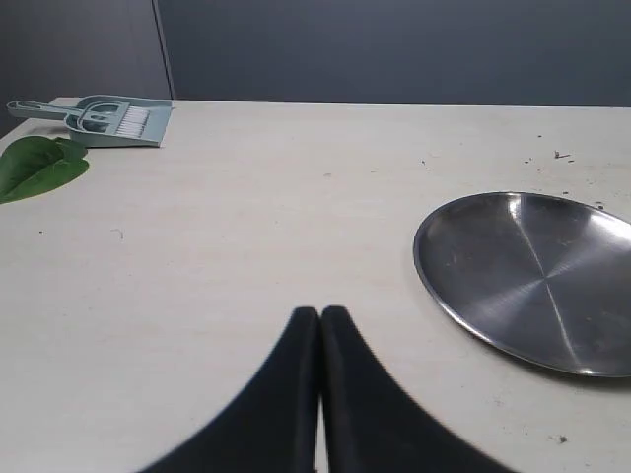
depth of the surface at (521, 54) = 0.915 metres
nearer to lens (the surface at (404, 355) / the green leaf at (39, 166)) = the surface at (404, 355)
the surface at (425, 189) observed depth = 0.490 metres
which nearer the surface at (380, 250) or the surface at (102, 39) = the surface at (380, 250)
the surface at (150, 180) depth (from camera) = 0.511 metres
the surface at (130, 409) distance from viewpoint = 0.290 metres
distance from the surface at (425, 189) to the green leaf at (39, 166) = 0.405 metres
